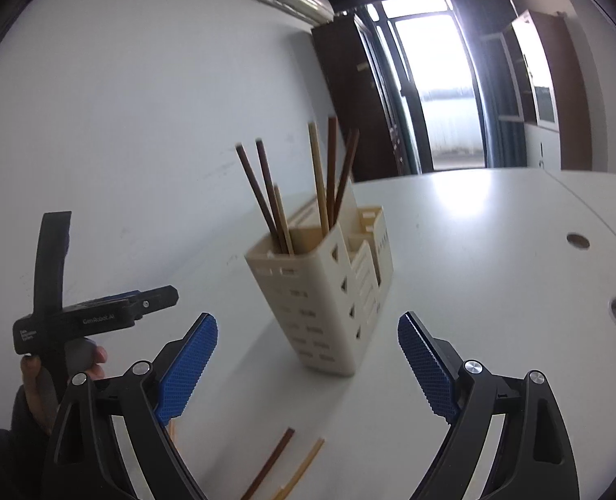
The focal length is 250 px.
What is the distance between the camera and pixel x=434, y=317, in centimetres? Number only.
29.8

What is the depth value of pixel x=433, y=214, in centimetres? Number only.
53.4

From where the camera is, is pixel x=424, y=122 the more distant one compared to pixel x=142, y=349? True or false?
true

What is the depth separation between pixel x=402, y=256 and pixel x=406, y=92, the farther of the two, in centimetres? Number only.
191.3

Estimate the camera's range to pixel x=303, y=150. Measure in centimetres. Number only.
150.1

